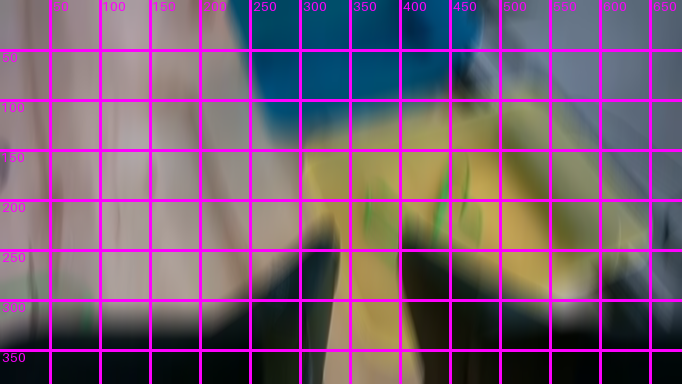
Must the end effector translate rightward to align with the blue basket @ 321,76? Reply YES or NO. NO.
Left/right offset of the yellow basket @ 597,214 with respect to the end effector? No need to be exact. 16 centimeters to the right.
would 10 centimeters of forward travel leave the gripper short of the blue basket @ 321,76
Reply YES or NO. YES.
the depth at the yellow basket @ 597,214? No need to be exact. Approximately 23 centimeters.
